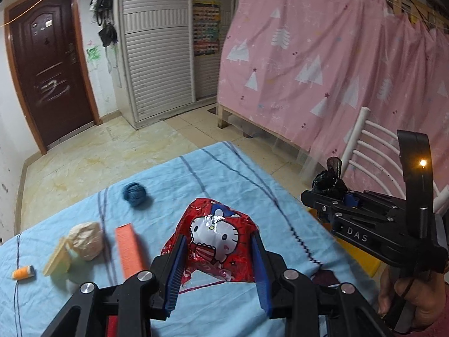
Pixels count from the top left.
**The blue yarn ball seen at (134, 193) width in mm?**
Roughly 34 mm

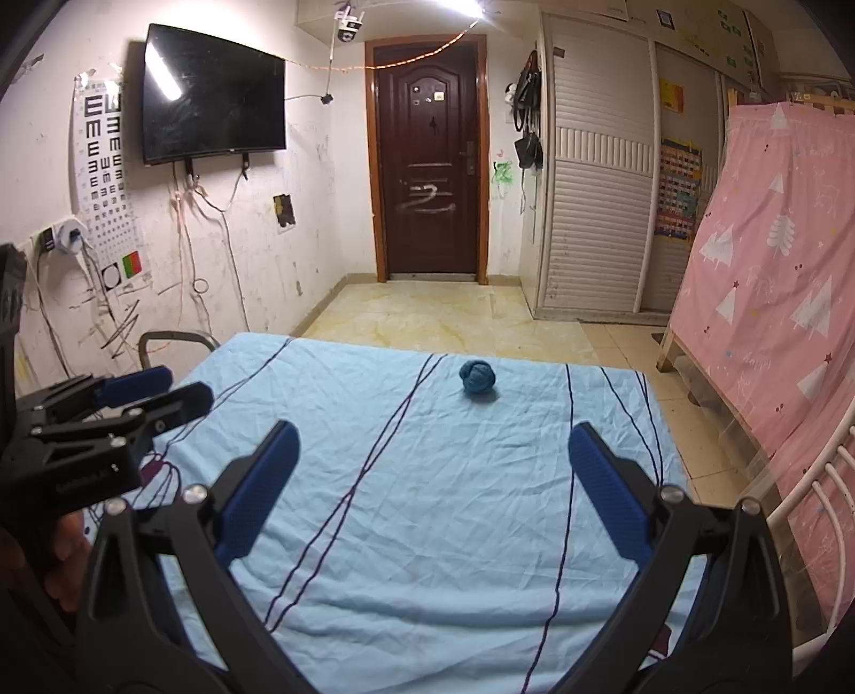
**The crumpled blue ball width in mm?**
Roughly 32 mm

